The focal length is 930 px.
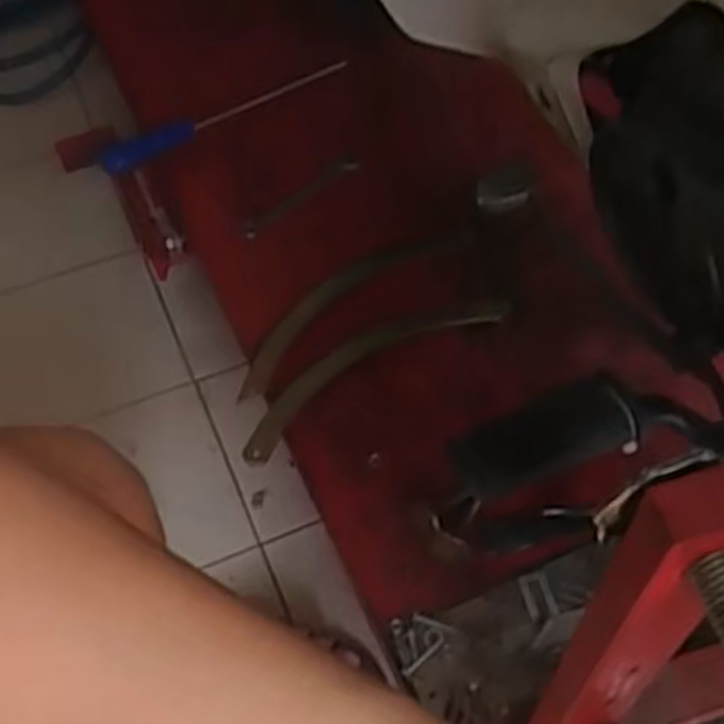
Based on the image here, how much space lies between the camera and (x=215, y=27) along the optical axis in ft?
3.337

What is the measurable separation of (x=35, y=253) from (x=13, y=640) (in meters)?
0.926

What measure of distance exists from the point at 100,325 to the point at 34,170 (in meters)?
0.229

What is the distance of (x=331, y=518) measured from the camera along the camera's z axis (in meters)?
0.684

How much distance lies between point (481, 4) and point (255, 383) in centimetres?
32.0

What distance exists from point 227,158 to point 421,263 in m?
0.205

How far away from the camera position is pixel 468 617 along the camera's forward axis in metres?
0.630

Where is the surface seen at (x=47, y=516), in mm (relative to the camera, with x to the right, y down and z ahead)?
(-85, 42, 251)

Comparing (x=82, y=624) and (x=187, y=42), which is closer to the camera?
(x=82, y=624)

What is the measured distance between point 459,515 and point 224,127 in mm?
418

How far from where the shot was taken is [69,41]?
113.6 cm

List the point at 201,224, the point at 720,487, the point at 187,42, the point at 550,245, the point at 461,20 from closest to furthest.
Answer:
the point at 720,487 < the point at 461,20 < the point at 550,245 < the point at 201,224 < the point at 187,42

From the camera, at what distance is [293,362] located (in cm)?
72.9

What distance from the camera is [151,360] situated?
0.951 m

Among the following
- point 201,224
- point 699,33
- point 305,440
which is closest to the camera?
point 699,33

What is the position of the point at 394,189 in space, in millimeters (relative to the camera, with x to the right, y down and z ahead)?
(30, -160, 859)

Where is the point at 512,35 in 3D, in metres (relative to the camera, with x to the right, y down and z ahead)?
(0.098, -0.213, 0.605)

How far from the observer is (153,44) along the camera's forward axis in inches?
42.88

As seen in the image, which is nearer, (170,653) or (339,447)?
(170,653)

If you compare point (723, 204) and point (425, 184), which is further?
point (425, 184)

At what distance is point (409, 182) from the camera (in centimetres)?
85.9

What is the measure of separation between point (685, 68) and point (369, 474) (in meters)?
0.372

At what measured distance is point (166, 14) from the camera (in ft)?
3.560
